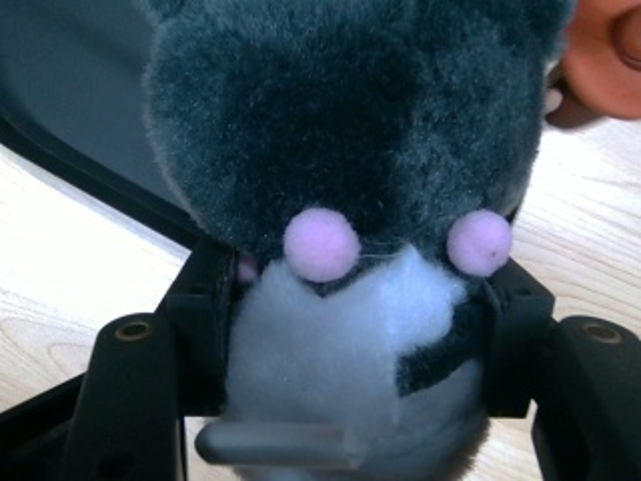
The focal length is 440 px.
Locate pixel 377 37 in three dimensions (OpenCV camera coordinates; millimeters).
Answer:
(9, -31, 66)

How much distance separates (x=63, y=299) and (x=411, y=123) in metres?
0.227

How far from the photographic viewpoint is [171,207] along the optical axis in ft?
0.736

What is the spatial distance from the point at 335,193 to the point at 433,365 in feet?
0.112

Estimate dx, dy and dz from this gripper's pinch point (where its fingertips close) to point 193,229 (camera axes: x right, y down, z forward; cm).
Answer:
(-7.0, -1.2, 10.8)

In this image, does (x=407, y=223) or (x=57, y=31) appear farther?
(x=57, y=31)

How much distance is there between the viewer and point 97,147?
0.220 metres

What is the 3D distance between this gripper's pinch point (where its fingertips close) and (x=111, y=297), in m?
0.167

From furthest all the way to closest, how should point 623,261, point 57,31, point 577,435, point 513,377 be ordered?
point 623,261, point 57,31, point 513,377, point 577,435

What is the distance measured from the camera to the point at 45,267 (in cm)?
22.7

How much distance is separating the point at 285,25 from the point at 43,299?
227 millimetres

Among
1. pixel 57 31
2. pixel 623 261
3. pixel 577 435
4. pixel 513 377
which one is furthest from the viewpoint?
pixel 623 261

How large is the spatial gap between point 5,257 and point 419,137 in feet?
0.800

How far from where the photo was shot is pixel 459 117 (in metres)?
0.070

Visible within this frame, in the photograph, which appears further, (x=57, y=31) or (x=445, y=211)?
(x=57, y=31)

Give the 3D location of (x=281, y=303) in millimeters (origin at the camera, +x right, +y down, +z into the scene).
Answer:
(-7, 11, 79)

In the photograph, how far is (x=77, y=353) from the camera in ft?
0.759

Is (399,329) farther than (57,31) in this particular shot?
No

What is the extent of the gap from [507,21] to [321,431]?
7.1 centimetres

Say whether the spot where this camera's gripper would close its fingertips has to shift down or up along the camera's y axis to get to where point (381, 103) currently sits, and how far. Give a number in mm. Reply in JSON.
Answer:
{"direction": "up", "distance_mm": 28}

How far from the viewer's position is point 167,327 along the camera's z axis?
73 millimetres

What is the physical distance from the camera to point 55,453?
0.061 metres

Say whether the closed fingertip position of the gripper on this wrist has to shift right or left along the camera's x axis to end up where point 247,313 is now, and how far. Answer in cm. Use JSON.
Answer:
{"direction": "left", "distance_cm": 1.8}

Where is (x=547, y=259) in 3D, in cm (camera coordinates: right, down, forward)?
(12.0, 1.0, 23.5)

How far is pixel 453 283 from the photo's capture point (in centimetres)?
8.0

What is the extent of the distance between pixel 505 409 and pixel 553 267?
0.177 metres

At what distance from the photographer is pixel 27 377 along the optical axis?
0.760 feet
